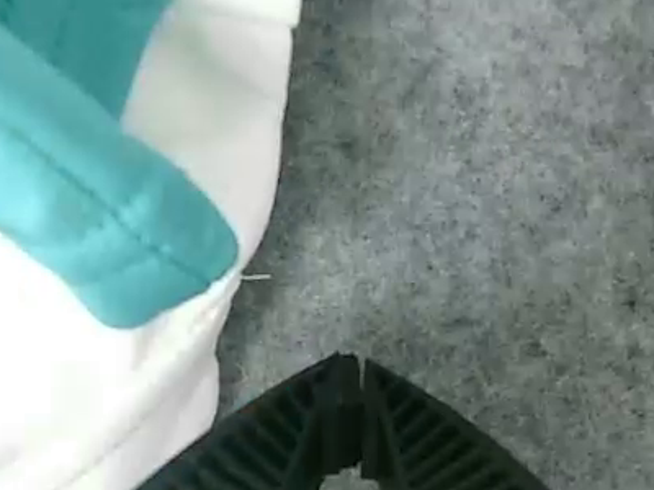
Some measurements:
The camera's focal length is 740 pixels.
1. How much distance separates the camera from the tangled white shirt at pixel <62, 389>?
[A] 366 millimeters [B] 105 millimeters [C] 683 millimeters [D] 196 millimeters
B
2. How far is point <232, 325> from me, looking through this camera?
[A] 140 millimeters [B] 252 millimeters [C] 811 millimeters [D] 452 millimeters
A
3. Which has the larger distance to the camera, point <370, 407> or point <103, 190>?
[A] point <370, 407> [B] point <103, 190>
A
